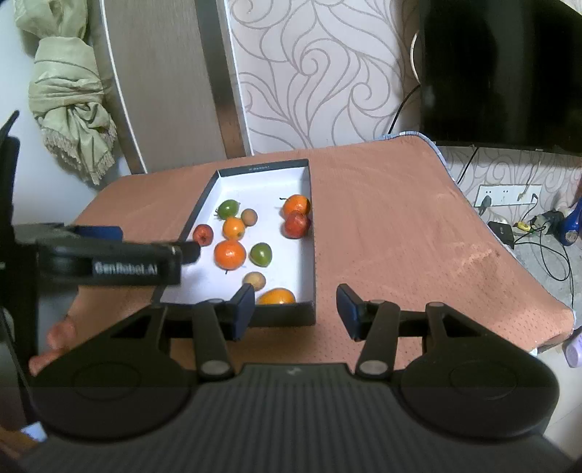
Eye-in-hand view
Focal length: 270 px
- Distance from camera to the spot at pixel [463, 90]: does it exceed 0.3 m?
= yes
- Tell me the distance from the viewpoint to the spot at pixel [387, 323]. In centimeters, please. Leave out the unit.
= 7.9
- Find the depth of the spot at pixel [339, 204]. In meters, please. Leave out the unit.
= 0.420
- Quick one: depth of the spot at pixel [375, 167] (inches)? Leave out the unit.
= 20.0
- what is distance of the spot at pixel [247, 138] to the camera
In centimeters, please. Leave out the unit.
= 70.3
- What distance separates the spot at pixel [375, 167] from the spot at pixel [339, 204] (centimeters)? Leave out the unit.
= 14.9
